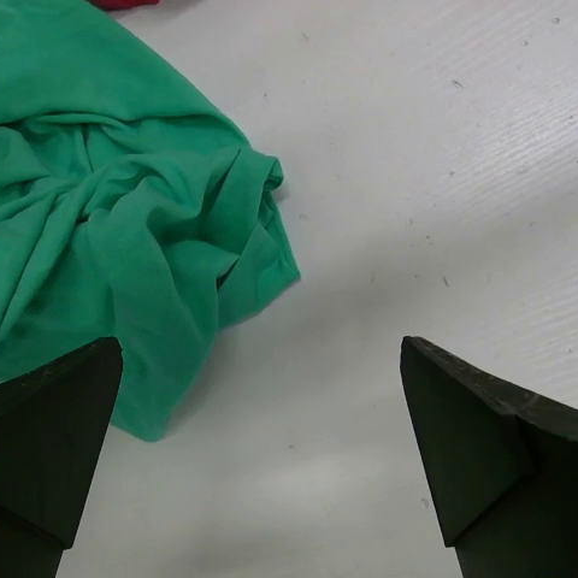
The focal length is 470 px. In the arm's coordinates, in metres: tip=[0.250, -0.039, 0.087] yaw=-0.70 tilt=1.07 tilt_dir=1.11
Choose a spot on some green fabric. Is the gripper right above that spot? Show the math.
Green fabric: at (75, 199)
Spot straight below the gripper: (327, 350)
Offset right in the picture ~ -0.105 m
Offset up in the picture ~ 0.071 m
Picture right, in the arm's axes = (cos(yaw), sin(yaw)) = (cos(-0.70), sin(-0.70)) = (0.765, -0.644)
Picture up, in the arm's axes = (-sin(yaw), cos(yaw)) = (0.644, 0.765)
Move = offset right * picture right + offset up * picture up = -0.105 * (0.765, -0.644) + 0.071 * (0.644, 0.765) = (-0.035, 0.122) m
New position = tip + move = (0.250, -0.039) + (-0.035, 0.122) = (0.215, 0.083) m
Distance to move = sqrt((-0.035)**2 + 0.122**2) = 0.127 m
Lined up (within 0.02 m)? 0.127 >= 0.02, so no
